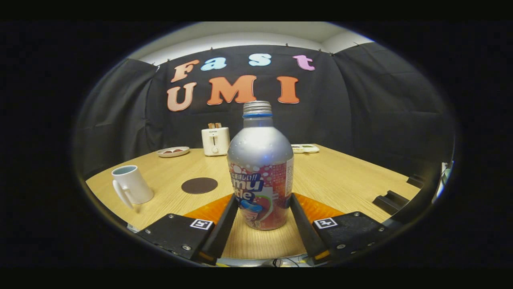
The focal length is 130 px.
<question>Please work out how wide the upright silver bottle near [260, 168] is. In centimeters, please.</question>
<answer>5.9 centimeters</answer>
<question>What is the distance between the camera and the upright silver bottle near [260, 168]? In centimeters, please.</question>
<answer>10.6 centimeters</answer>
